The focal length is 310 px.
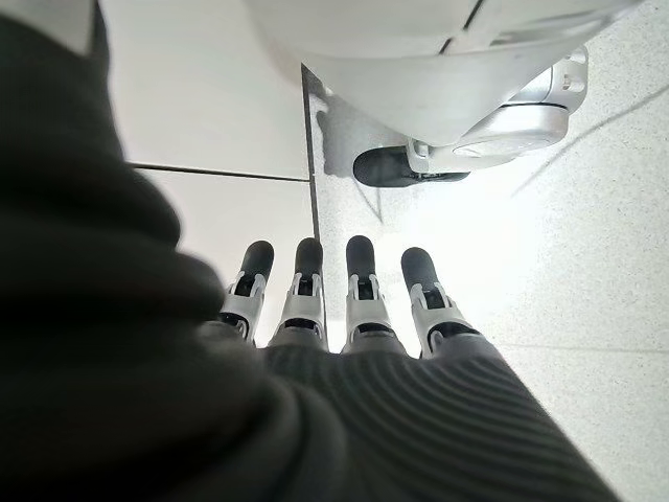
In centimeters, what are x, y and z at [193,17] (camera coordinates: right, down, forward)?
(-9.2, -19.0, 25.0)

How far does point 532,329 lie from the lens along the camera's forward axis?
492 millimetres

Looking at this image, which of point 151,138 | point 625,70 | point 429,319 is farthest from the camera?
point 625,70

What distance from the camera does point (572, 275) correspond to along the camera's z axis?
0.46 m

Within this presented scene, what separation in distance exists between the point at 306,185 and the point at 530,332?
42.2 cm

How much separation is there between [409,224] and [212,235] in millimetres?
365

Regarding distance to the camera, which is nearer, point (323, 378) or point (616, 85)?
point (323, 378)

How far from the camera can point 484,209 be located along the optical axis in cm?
48.5

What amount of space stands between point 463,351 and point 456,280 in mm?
489

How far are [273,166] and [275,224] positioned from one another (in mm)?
69

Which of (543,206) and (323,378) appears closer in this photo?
(323,378)

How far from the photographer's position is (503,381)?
0.213ft

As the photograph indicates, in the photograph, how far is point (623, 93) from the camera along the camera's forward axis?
1.321ft

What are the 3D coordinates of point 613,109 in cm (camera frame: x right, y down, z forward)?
(40.9, -19.3, 40.9)

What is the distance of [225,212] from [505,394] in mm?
261

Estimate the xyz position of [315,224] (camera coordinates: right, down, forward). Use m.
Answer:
(0.012, -0.049, 0.524)

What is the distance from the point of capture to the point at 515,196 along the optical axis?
46.6cm

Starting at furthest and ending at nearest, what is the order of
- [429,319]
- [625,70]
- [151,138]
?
[625,70], [151,138], [429,319]

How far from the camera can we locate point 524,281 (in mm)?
484

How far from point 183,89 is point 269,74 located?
166 mm

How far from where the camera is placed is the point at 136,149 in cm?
19.9

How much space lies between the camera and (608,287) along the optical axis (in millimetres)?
445

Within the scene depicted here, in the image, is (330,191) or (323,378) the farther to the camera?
(330,191)
